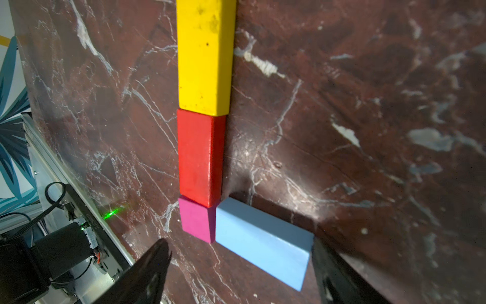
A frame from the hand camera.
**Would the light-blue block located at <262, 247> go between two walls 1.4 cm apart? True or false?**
False

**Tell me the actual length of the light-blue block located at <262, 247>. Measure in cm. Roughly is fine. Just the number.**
6

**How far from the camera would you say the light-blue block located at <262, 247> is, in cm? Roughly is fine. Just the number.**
10

